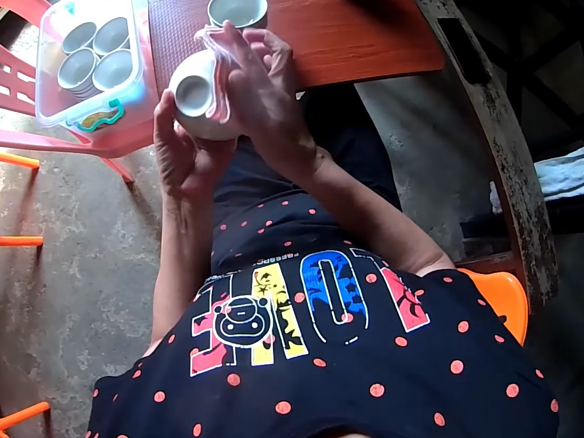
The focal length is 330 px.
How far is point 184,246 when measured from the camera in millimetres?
354

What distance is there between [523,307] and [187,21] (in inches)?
37.70

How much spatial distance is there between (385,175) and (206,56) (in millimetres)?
422

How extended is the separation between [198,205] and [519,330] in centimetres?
73.2

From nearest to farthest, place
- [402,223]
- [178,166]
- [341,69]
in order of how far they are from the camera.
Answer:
1. [178,166]
2. [402,223]
3. [341,69]

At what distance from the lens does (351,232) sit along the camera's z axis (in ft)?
1.166

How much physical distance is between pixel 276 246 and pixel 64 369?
45.29 inches

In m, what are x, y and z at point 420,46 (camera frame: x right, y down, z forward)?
(0.277, -0.348, 0.572)

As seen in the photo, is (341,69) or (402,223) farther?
(341,69)

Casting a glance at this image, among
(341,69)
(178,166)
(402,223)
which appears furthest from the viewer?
(341,69)

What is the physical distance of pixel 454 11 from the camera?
0.625 m

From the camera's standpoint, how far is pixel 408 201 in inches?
44.94

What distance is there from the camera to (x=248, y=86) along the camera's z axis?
0.267m

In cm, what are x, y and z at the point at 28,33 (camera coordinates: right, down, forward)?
(-127.7, -91.0, 101.0)

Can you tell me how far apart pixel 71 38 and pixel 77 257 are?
0.781 m

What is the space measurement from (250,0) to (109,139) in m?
0.408

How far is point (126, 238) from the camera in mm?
1032

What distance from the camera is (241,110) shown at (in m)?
0.275

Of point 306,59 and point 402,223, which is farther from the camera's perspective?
point 306,59

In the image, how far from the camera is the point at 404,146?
1.156m

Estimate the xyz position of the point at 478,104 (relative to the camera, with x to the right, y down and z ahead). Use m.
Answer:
(0.431, -0.247, 0.618)

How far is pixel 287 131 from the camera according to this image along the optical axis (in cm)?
28.7
